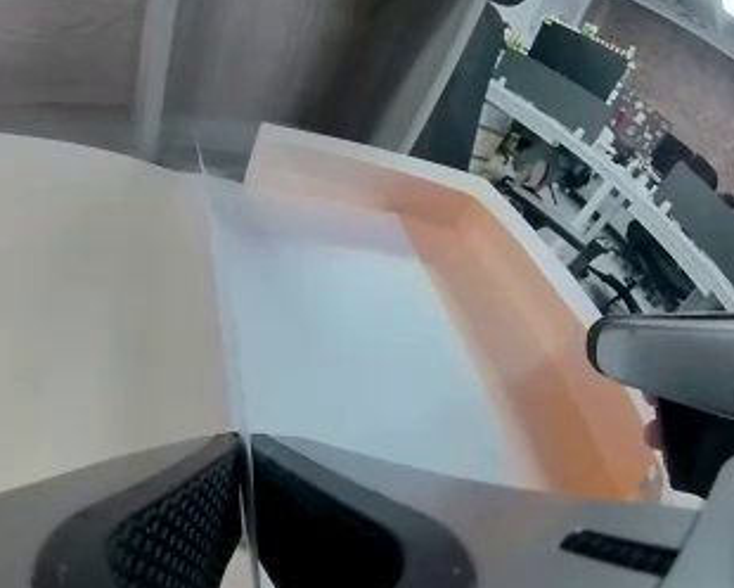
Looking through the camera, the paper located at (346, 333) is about 0.22 m away.
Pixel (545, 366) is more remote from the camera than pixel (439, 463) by 0.07 m.
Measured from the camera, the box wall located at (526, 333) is 0.28 m away.
